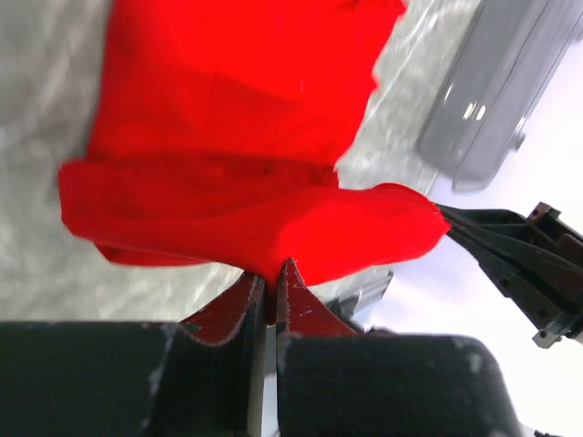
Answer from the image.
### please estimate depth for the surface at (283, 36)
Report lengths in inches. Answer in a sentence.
The depth is 10.0 inches.

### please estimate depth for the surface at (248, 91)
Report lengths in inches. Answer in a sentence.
The depth is 10.1 inches.

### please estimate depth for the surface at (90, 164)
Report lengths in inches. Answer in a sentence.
The depth is 7.7 inches.

